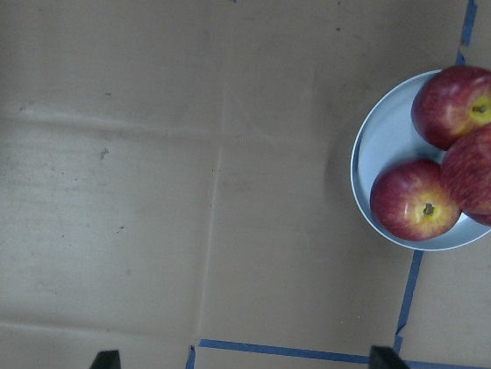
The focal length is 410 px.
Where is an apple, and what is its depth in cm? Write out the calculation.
Position in the image: (412, 206)
Endpoints: (394, 164), (428, 238)
Apparent span = sqrt((428 - 394)**2 + (238 - 164)**2) = 81 px
True span ~ 7.6 cm
Distance from the camera = focal length * true span / apparent span = 410 * 7.6 / 81 = 38.5 cm
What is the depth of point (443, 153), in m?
0.412
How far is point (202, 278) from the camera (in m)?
0.457
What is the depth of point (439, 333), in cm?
47.0
